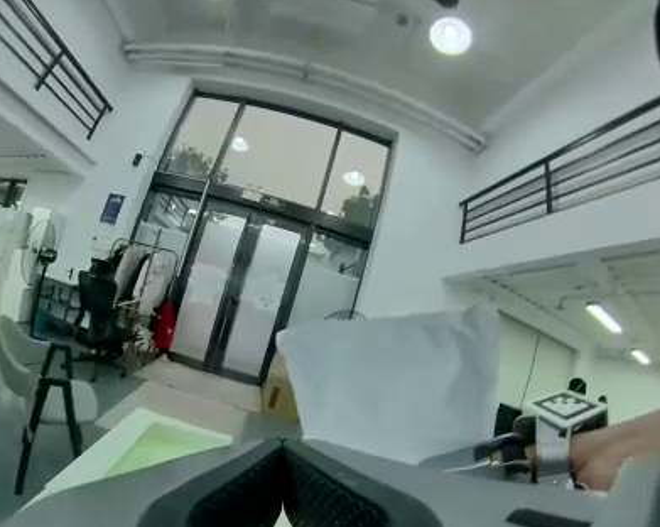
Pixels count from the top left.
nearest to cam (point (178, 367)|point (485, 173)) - Point (178, 367).
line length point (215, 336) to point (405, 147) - 4.18 metres.
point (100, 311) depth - 1.68 metres.
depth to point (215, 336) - 3.17 metres.
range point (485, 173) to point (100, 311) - 5.43 metres.
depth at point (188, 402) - 1.94 metres.
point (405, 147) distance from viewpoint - 4.21 metres.
